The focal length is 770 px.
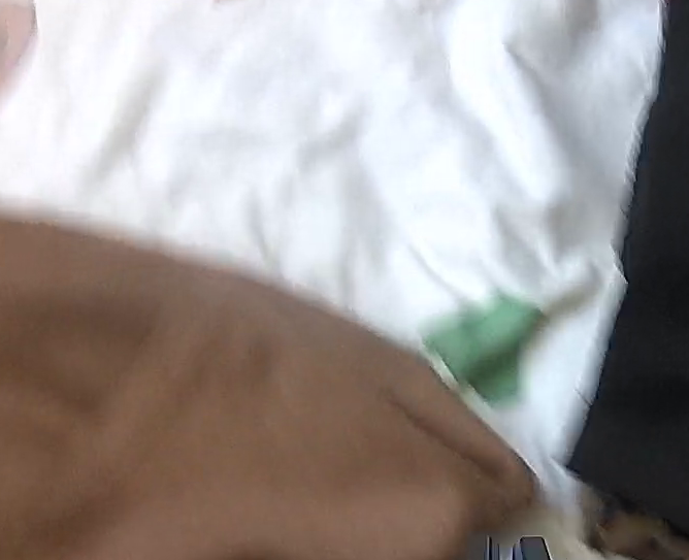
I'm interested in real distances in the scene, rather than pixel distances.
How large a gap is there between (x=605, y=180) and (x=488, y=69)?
0.07 metres

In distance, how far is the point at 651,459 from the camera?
22.1cm

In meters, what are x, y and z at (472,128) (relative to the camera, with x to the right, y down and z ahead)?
(0.050, -0.062, 0.303)

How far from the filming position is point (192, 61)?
0.34 metres

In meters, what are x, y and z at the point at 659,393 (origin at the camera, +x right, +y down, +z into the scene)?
(0.096, 0.034, 0.216)

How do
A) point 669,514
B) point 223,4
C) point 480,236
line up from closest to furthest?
point 669,514 → point 480,236 → point 223,4

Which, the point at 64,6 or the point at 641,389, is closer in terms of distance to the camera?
the point at 641,389

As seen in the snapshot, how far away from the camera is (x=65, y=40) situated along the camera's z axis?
36.3 centimetres

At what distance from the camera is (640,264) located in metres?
0.21

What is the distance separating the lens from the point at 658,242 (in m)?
0.20

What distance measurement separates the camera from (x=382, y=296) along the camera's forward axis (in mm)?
284

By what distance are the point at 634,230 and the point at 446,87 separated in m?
0.14

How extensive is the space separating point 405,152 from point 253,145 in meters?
0.07

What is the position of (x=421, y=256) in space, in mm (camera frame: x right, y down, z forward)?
(29, -9, 287)

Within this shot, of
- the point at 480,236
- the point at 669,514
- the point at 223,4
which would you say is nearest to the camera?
the point at 669,514

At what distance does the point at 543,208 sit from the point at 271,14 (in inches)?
6.48

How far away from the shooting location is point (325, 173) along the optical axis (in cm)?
31.1

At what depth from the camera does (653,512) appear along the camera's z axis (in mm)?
221

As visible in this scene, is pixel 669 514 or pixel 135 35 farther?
pixel 135 35

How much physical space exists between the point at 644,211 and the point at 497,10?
0.509 ft

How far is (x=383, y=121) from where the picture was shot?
12.39 inches

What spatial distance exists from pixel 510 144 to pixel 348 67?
0.273ft

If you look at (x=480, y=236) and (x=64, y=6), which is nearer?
(x=480, y=236)
